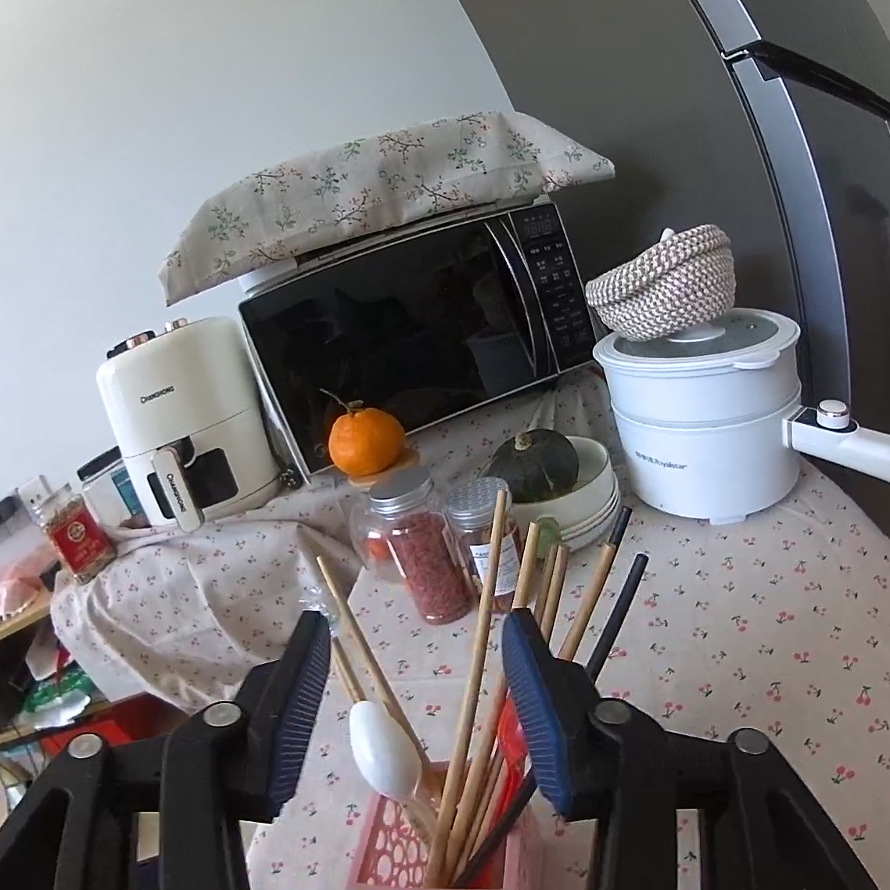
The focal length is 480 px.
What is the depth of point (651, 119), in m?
0.468
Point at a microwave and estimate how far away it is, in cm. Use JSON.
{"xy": [447, 314], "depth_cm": 58.3}
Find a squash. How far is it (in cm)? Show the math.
Pixel: (365, 438)
Edges: (329, 435), (404, 438)
Apparent size = sqrt((404 - 329)**2 + (438 - 435)**2) = 75 px
Real size ~ 8.1 cm
Depth = focal length * real size / apparent size = 480 * 8.1 / 75 = 51.8 cm
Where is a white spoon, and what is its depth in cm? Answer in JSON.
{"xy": [386, 759], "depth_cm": 20.0}
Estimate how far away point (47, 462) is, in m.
0.803
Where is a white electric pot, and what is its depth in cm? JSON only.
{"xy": [712, 420], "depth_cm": 37.3}
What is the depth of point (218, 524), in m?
0.643
